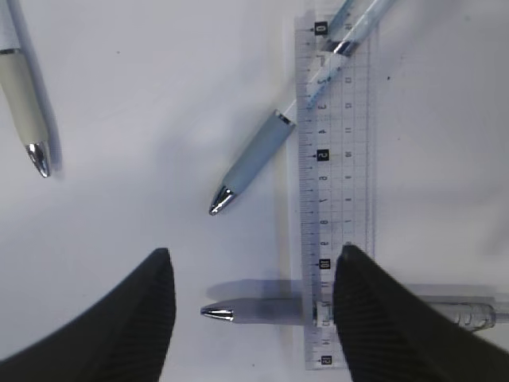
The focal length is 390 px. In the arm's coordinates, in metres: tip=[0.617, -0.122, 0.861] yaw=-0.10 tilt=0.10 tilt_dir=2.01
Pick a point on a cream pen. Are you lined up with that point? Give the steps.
Cream pen: at (23, 95)
Spot straight below the gripper: (257, 184)
Error right in the picture ≈ -0.100 m
Error up in the picture ≈ 0.041 m
Picture right, in the arm's axes = (cos(yaw), sin(yaw)) = (cos(-0.10), sin(-0.10)) = (0.995, -0.100)
Picture up, in the arm's axes = (-sin(yaw), cos(yaw)) = (0.100, 0.995)
Move = error right × picture right + error up × picture up = -0.100 × (0.995, -0.100) + 0.041 × (0.100, 0.995) = (-0.095, 0.051) m
Goal = tip + move = (0.617, -0.122) + (-0.095, 0.051) = (0.522, -0.071) m
Length of the move = √((-0.095)² + 0.051²) = 0.108 m
Lined up (within 0.02 m)? 0.108 ≥ 0.02, so no
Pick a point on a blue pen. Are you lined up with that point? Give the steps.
Blue pen: at (259, 155)
Spot straight below the gripper: (257, 184)
Error right in the picture ≈ 0.001 m
Error up in the picture ≈ 0.017 m
Picture right, in the arm's axes = (cos(yaw), sin(yaw)) = (cos(-0.10), sin(-0.10)) = (0.995, -0.100)
Picture up, in the arm's axes = (-sin(yaw), cos(yaw)) = (0.100, 0.995)
Move = error right × picture right + error up × picture up = 0.001 × (0.995, -0.100) + 0.017 × (0.100, 0.995) = (0.003, 0.017) m
Goal = tip + move = (0.617, -0.122) + (0.003, 0.017) = (0.620, -0.105) m
Length of the move = √(0.003² + 0.017²) = 0.017 m
Lined up (within 0.02 m)? 0.017 < 0.02, so yes
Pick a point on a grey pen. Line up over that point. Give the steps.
Grey pen: at (267, 310)
Spot straight below the gripper: (257, 184)
Error right in the picture ≈ 0.006 m
Error up in the picture ≈ -0.059 m
Picture right, in the arm's axes = (cos(yaw), sin(yaw)) = (cos(-0.10), sin(-0.10)) = (0.995, -0.100)
Picture up, in the arm's axes = (-sin(yaw), cos(yaw)) = (0.100, 0.995)
Move = error right × picture right + error up × picture up = 0.006 × (0.995, -0.100) + (-0.059) × (0.100, 0.995) = (0.000, -0.059) m
Goal = tip + move = (0.617, -0.122) + (0.000, -0.059) = (0.617, -0.181) m
Length of the move = √(0.000² + (-0.059)²) = 0.059 m
Lined up to begin with (within 0.02 m)? 0.059 ≥ 0.02, so no
